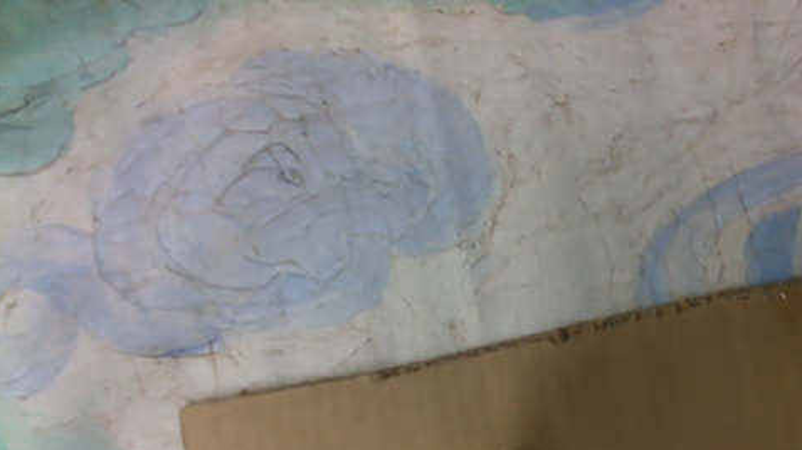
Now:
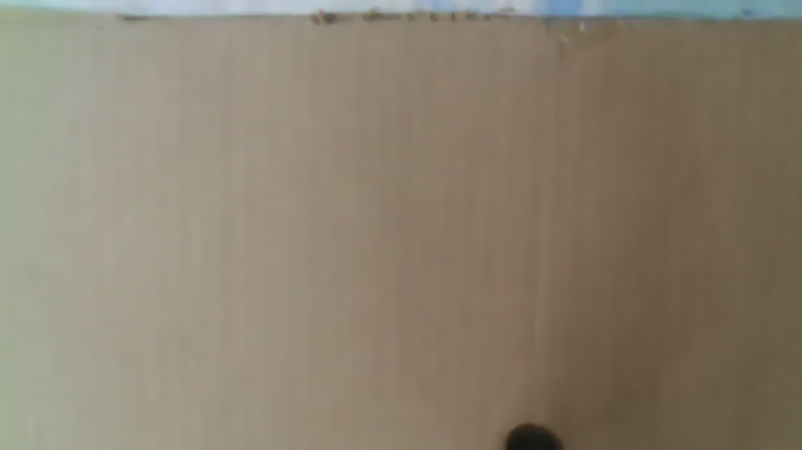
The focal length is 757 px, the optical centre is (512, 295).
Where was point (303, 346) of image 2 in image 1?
out of view
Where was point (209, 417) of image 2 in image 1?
out of view
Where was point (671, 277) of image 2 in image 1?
out of view
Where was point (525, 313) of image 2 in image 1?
out of view
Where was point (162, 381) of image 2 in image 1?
out of view
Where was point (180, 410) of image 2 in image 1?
out of view
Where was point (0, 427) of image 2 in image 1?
out of view
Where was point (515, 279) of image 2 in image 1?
out of view
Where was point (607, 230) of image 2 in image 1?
out of view
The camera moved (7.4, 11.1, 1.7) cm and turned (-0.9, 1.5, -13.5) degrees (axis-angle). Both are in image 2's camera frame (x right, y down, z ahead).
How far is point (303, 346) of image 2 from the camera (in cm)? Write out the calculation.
In image 1: out of view, so can't triangulate
Depth ≈ 28.0 cm
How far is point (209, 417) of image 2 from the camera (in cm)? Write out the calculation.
In image 1: out of view, so can't triangulate
Depth ≈ 28.3 cm
